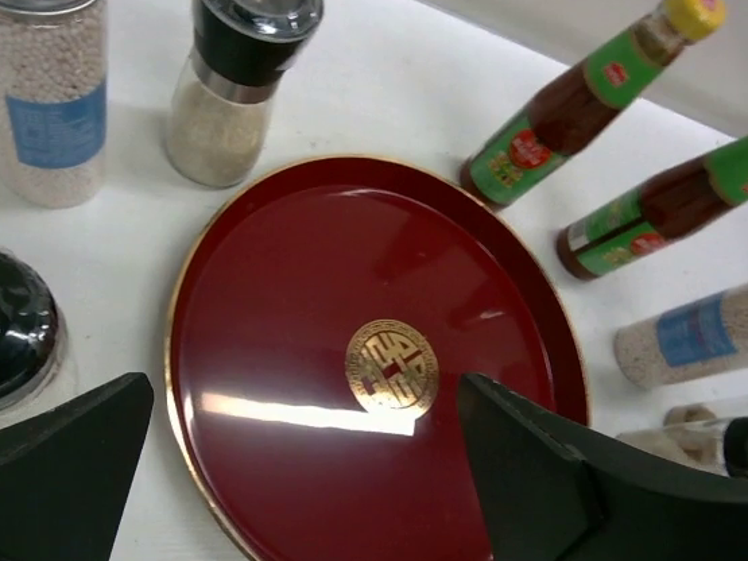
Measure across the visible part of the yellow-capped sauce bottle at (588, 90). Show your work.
Actual size ≈ 4.3 cm
Endpoints: (570, 69), (614, 118)
Size in pixels = √((614 - 570)² + (118 - 69)²) = 66 px
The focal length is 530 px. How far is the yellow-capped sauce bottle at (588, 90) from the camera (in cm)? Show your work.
Distance from the camera = focal length · actual size / size in pixels = 530 · 4.3 / 66 = 34.5 cm
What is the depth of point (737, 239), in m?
0.579
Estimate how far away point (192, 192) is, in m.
0.342
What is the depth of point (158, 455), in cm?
28.6
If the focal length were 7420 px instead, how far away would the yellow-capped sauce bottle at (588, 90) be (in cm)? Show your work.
Distance from the camera = focal length · actual size / size in pixels = 7420 · 4.3 / 66 = 483.4 cm
